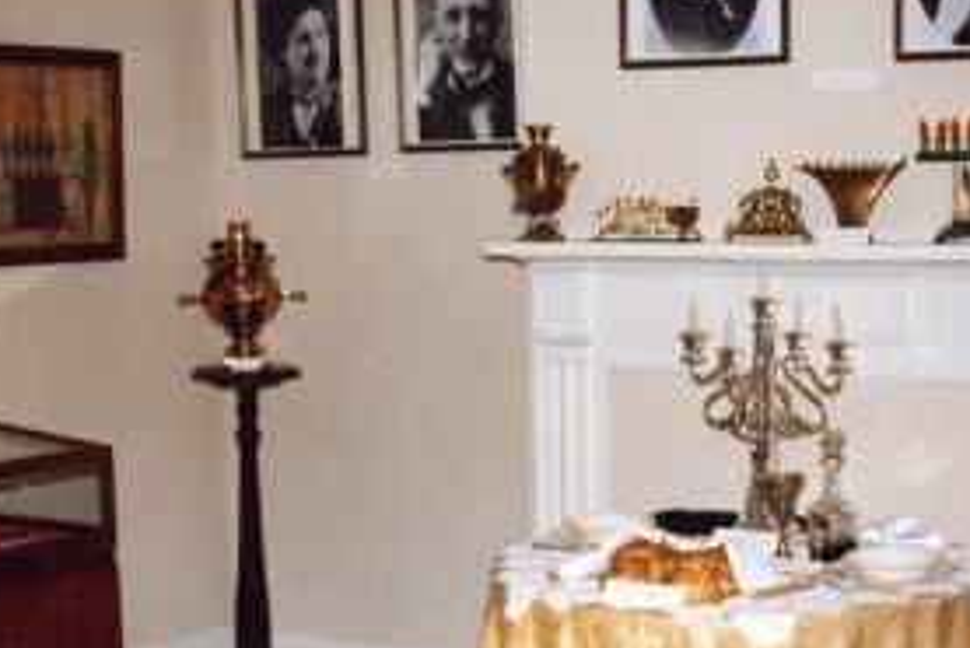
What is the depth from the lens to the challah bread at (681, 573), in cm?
380.5
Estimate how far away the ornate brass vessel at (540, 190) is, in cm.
494.5
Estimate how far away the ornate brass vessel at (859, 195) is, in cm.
456.2
